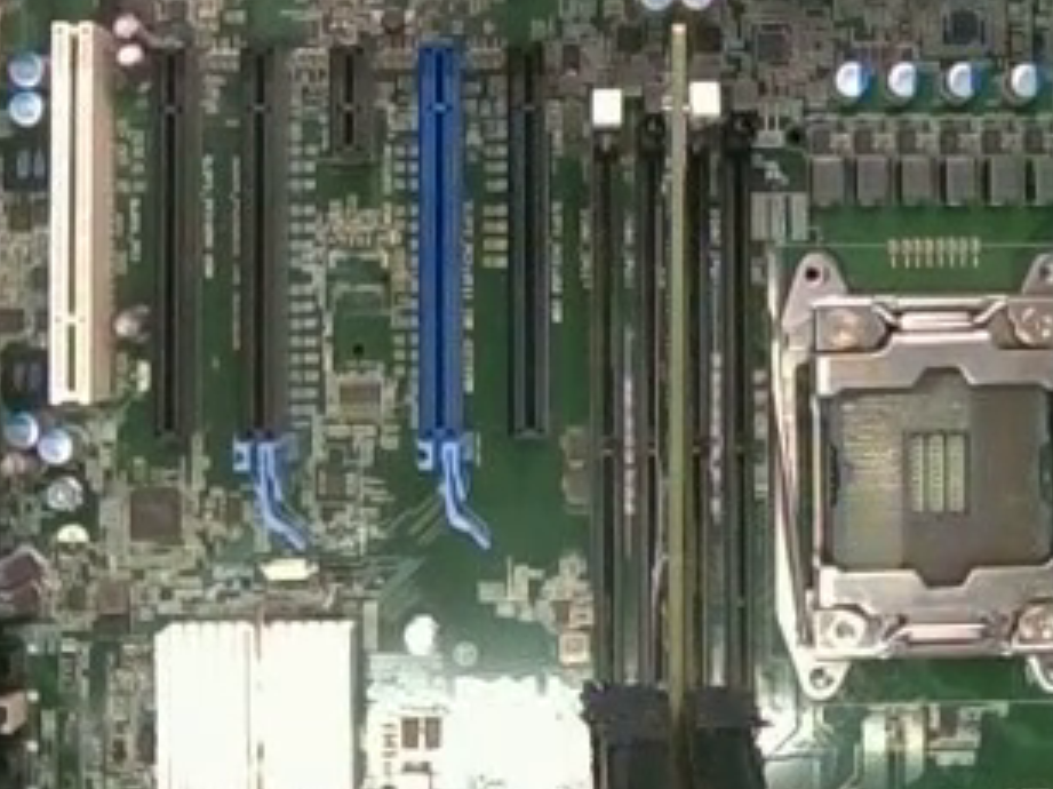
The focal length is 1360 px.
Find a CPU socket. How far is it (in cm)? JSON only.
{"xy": [948, 530], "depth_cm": 31.5}
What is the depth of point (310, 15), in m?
0.318
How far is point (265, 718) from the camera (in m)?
0.306
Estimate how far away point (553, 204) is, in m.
0.317
